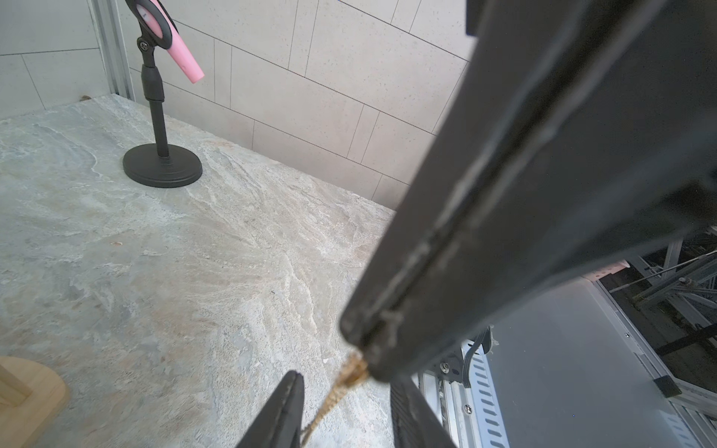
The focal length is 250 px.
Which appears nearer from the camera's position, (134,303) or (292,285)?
(134,303)

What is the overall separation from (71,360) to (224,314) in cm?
12.9

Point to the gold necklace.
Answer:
[333,395]

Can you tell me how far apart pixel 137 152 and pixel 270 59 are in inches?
11.52

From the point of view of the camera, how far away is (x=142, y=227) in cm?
34.1

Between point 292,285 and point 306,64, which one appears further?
point 306,64

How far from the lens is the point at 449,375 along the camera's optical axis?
0.33m

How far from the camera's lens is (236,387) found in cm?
25.8

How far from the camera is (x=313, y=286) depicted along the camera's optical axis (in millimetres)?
376

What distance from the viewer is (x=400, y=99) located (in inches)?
20.23

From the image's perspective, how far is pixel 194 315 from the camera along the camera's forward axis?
11.48 inches

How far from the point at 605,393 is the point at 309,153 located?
69.4 cm

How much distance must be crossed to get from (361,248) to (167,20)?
1.335ft

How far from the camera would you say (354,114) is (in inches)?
21.38

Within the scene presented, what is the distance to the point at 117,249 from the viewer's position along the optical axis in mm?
308

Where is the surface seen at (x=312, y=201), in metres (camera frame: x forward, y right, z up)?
(0.522, -0.074, 0.065)

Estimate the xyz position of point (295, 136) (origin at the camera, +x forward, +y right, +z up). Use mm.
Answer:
(589, -125, 216)
